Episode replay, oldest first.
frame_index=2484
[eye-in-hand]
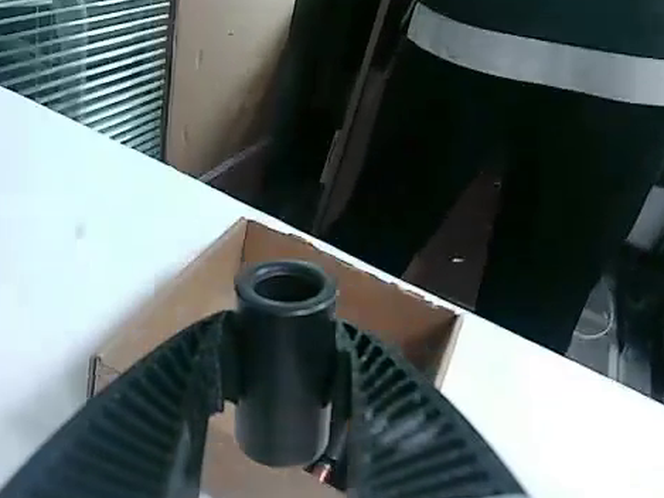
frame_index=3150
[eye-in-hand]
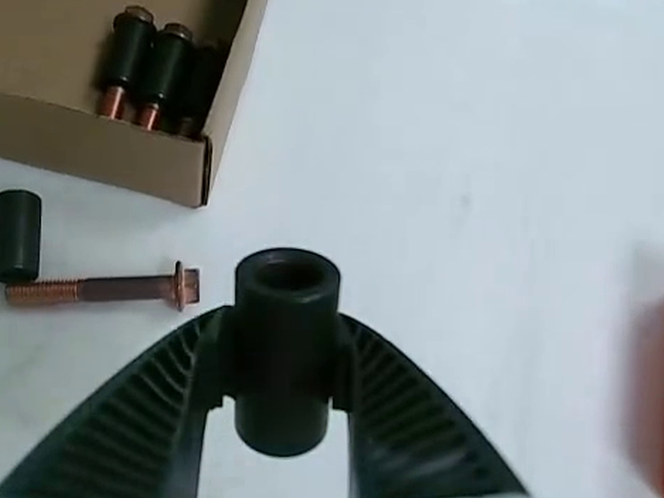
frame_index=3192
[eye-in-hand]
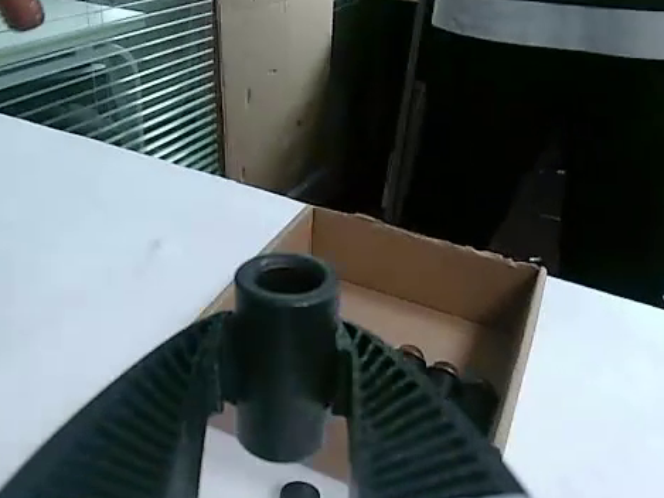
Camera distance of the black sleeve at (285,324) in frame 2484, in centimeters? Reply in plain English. It's 12.6 centimeters away.
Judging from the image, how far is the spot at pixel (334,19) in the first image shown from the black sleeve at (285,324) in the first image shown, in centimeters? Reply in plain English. The distance is about 158.2 centimeters.
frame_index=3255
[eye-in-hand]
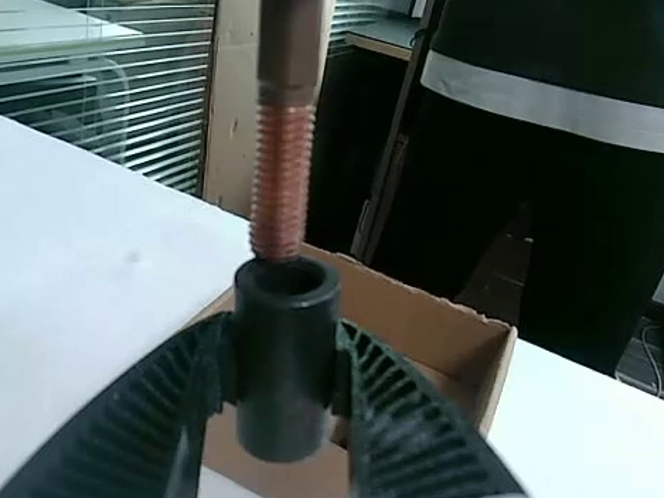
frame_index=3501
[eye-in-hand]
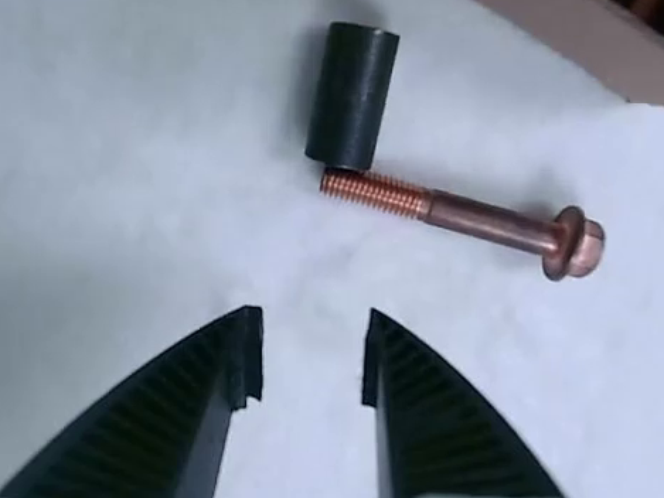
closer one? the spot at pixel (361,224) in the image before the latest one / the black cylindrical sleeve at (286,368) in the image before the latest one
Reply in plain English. Pretty sure it's the black cylindrical sleeve at (286,368) in the image before the latest one.
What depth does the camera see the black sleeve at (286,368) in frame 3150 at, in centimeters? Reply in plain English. It's 12.8 centimeters away.
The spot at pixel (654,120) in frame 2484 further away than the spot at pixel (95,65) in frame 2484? No
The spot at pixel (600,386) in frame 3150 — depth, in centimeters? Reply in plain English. 28.1 centimeters or so.
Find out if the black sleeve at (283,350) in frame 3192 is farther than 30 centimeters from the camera No
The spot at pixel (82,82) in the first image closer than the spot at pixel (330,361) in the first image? No
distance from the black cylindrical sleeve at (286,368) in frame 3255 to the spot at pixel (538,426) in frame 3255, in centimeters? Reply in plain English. Approximately 30.7 centimeters.
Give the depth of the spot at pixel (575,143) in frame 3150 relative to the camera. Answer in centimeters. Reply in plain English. Looks like 33.7 centimeters.
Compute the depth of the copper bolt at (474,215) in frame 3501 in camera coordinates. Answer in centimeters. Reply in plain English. About 16.9 centimeters.
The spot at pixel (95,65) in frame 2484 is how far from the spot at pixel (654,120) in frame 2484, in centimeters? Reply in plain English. Just about 81.3 centimeters.
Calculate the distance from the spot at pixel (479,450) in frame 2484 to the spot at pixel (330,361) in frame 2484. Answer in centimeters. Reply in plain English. About 4.6 centimeters.
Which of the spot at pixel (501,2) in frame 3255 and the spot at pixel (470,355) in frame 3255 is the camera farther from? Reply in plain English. It would be the spot at pixel (501,2) in frame 3255.
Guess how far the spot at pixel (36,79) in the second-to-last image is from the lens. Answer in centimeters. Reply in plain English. 90.7 centimeters, roughly.
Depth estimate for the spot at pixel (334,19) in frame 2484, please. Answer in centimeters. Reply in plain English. The depth is 159.3 centimeters.
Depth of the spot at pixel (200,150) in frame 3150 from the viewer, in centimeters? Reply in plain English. The spot at pixel (200,150) in frame 3150 sits about 23.8 centimeters away.
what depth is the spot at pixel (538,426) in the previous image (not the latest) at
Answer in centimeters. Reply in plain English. 39.0 centimeters from the camera.
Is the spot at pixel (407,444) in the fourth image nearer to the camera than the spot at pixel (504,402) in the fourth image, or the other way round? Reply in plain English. It's the spot at pixel (407,444) in the fourth image.
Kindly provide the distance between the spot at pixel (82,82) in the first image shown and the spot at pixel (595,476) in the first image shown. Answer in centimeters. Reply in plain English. The distance is about 93.0 centimeters.
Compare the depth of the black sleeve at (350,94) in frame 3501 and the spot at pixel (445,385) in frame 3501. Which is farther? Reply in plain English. The black sleeve at (350,94) in frame 3501 lies farther out.
